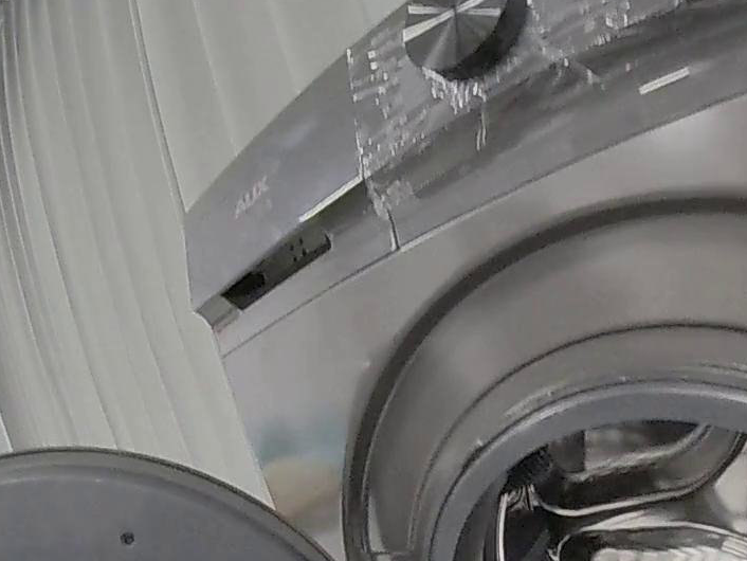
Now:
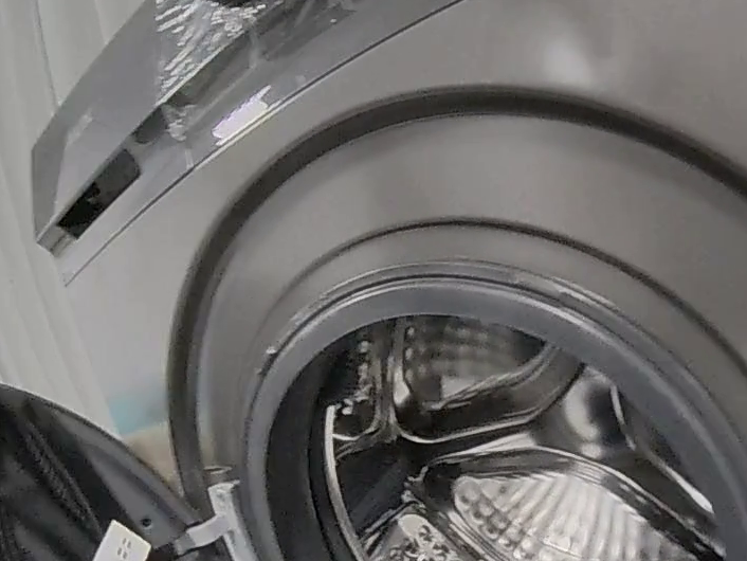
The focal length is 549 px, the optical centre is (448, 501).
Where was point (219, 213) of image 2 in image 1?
[429, 297]
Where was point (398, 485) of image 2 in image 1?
[541, 560]
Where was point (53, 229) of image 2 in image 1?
[216, 299]
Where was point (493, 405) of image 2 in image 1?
[641, 478]
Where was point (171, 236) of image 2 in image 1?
[365, 315]
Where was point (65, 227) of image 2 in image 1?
[229, 297]
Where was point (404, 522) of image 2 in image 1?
out of view
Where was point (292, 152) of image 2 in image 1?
[523, 241]
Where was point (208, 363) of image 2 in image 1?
[394, 446]
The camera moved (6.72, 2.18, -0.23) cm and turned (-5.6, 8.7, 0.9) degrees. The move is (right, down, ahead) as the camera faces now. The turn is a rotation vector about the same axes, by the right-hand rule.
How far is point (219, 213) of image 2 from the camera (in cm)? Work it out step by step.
In image 1: (429, 297)
Lens distortion: too large to triangulate
Depth ≈ 25.6 cm
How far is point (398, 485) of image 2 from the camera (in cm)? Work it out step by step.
In image 1: (541, 560)
Lens distortion: small
Corrected for the turn = (541, 560) rotated by (5.6, -8.7, -0.9) degrees = (457, 505)
Parallax in x = 457 - 398 = 59 px
Pixels from centre = 457 - 448 = 9 px
Depth = (focal length × move right - pixels from centre × move ahead) / parallax = (549 × 6.72 - 9 × (-0.23)) / 59 = (3689.28 - (-2.07)) / 59 = 3691.35 / 59 = 62.6 cm
